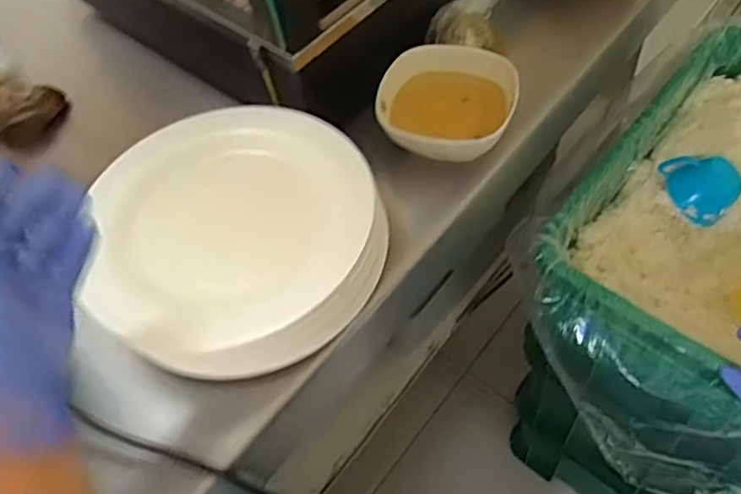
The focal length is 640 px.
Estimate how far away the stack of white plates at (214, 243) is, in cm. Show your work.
Edge pixels: (95, 243), (390, 243)
Actual size ≈ 25.6 cm
Size in the image = 390 - 95 = 295 px
Distance = focal length × actual size / size in the image = 640 × 25.6 / 295 = 55.5 cm
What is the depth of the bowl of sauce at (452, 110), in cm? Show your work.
Edge pixels: (373, 103), (517, 103)
Actual size ≈ 14.7 cm
Size in the image = 517 - 373 = 144 px
Distance = focal length × actual size / size in the image = 640 × 14.7 / 144 = 65.3 cm
